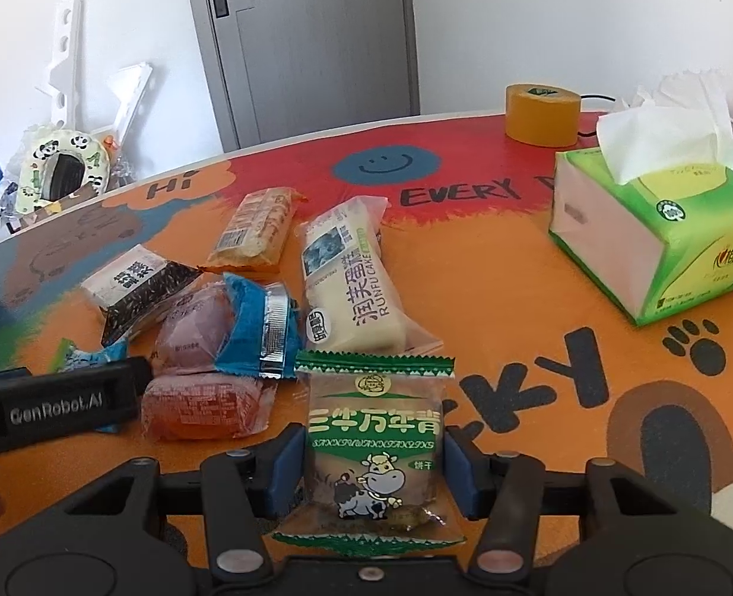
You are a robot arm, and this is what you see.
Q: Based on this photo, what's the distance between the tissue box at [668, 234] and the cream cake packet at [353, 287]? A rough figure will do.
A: 14 cm
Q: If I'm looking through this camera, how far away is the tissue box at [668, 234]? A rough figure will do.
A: It's roughly 16 cm from the lens.
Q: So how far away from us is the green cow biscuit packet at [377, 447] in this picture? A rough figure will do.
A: Around 12 cm.
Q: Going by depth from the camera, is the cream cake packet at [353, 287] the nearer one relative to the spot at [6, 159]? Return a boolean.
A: True
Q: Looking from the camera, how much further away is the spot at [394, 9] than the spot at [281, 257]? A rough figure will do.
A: Estimated 128 cm.
